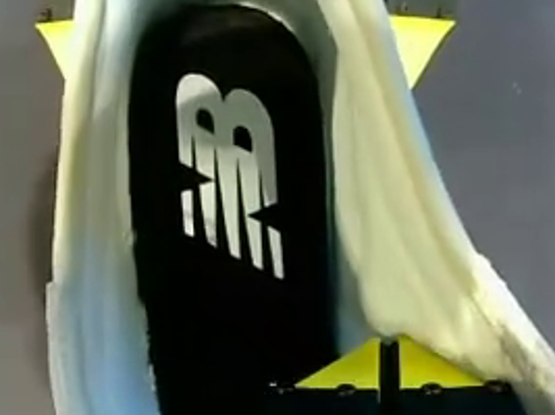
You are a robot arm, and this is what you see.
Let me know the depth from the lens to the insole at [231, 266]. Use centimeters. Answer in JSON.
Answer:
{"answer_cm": 12.8}
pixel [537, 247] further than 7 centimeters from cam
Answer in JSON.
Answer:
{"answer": true}
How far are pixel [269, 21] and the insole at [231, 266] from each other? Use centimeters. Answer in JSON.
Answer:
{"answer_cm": 7.2}
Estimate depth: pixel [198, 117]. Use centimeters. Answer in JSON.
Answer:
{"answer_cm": 12.4}
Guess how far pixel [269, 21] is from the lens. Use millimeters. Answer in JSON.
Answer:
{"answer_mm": 120}
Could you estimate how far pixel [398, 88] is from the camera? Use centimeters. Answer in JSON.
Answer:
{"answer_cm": 7.7}
